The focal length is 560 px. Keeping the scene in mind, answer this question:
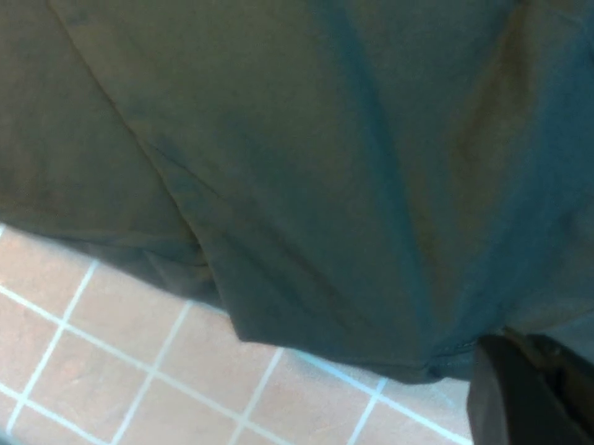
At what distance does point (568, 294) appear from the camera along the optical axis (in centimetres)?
24.9

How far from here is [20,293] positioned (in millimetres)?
271

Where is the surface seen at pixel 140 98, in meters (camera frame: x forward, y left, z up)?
(0.265, 0.073, 0.058)

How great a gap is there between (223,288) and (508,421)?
7.46 inches

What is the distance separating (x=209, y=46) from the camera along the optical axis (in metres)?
0.27

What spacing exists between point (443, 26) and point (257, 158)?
0.343 ft

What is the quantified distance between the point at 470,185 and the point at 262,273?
0.10 metres

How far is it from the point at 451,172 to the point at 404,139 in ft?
0.09

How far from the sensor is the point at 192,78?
26.4 cm

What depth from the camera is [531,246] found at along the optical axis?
25.0 cm

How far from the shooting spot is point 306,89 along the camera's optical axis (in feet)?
0.86

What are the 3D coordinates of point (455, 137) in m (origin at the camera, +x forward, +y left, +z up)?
(0.257, -0.072, 0.039)

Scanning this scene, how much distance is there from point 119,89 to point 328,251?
0.405 feet

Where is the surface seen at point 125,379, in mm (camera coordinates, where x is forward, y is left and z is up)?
(267, 81, -74)

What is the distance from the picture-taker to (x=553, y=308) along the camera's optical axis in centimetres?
24.9

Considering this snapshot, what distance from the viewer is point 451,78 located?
257mm

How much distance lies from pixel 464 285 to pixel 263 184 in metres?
0.10

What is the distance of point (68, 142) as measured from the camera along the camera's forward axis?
10.53 inches
